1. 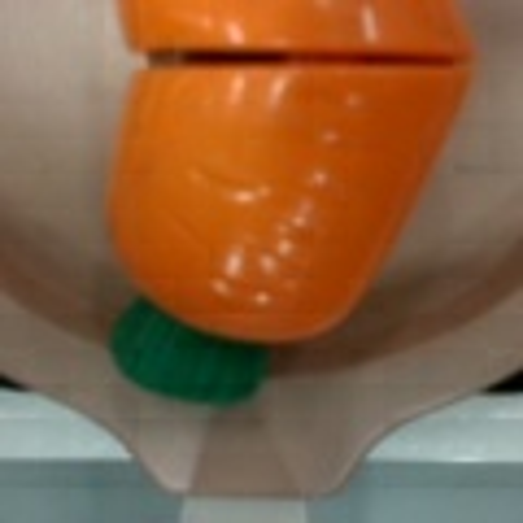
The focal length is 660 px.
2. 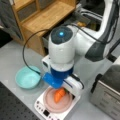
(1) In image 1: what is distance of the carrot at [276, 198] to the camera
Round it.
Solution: About 6 centimetres
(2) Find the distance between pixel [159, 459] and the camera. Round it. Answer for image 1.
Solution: About 10 centimetres
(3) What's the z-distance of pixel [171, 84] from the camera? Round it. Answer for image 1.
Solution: About 6 centimetres
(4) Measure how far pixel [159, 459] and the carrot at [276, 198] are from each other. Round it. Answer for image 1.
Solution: About 6 centimetres
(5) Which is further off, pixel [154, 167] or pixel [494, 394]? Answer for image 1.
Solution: Pixel [494, 394]
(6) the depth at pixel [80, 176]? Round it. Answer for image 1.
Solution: About 10 centimetres
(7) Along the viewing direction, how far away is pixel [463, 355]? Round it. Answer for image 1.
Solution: About 10 centimetres
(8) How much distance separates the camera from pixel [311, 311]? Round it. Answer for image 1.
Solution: About 7 centimetres
